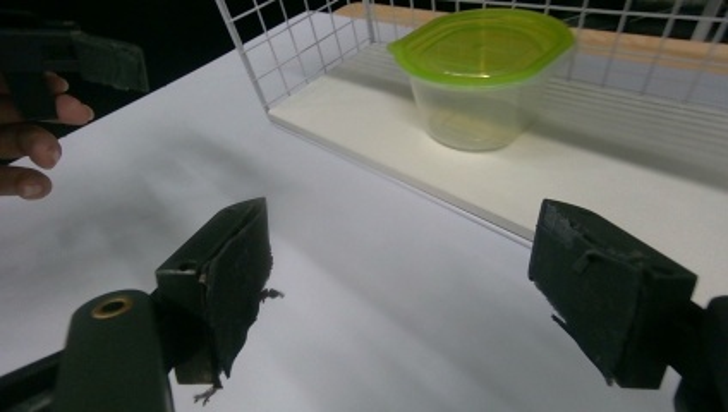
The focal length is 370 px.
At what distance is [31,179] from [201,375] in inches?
9.30

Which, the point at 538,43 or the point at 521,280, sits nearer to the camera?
the point at 521,280

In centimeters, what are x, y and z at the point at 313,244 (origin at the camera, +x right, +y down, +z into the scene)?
(-3.3, 2.6, 24.7)

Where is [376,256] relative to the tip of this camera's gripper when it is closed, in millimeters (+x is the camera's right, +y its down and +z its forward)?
(-1, 25, 118)

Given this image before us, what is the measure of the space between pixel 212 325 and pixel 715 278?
21.3 centimetres

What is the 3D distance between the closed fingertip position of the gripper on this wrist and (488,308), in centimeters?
11.0

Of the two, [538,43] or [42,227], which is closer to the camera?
[538,43]

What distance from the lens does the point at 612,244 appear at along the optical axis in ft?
0.24

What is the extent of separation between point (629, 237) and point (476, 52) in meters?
0.22

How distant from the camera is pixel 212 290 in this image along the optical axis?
0.219 feet

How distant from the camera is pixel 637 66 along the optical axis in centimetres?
30.4

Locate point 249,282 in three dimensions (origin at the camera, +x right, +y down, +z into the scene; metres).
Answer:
(-0.025, 0.017, 0.083)

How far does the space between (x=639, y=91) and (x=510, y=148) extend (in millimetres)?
108

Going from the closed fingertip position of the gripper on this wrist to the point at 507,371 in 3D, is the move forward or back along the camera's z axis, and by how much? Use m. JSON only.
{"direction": "forward", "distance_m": 0.059}

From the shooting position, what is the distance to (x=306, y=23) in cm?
54.2

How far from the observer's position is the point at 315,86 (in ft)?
1.21

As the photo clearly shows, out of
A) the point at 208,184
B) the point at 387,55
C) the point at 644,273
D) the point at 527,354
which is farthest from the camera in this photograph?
the point at 387,55

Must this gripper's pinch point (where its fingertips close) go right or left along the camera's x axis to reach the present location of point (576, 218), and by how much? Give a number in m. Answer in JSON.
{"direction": "right", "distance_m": 0.039}

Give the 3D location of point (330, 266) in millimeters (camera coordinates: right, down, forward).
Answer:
(-20, 38, 232)

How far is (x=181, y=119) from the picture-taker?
1.333ft

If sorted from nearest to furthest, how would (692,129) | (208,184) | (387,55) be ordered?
(692,129) → (208,184) → (387,55)

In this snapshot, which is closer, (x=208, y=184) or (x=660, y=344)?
(x=660, y=344)

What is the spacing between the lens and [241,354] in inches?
7.94

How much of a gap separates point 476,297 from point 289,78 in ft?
1.08

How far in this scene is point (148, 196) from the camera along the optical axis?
318mm

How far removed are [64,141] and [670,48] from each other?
24.94 inches

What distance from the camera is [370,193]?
0.27m
